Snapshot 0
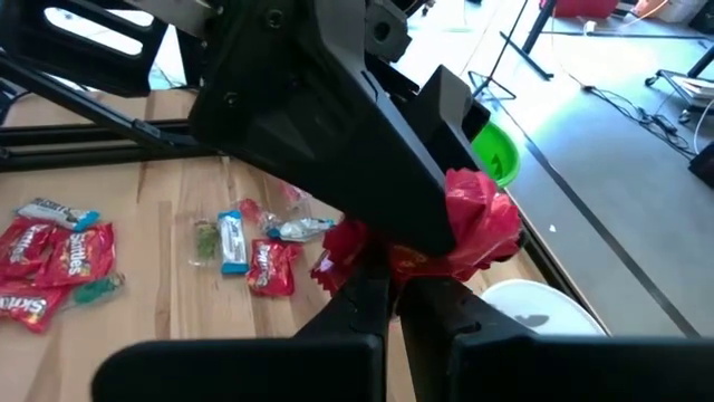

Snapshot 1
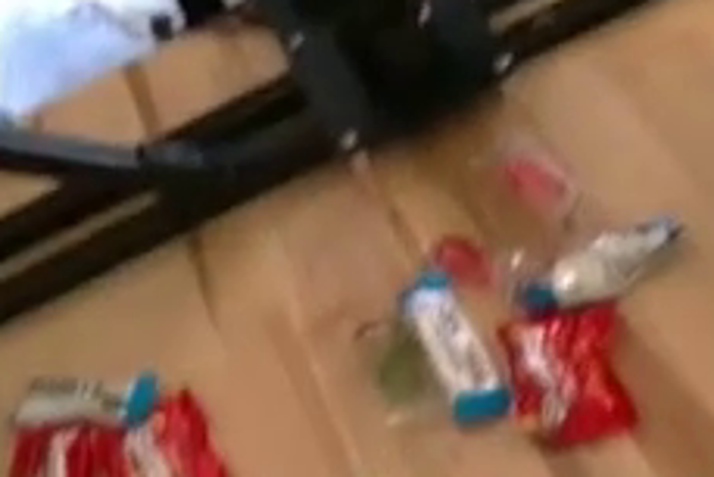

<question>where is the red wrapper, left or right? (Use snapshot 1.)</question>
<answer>Right</answer>
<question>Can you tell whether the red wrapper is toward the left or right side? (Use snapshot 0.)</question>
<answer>Left</answer>
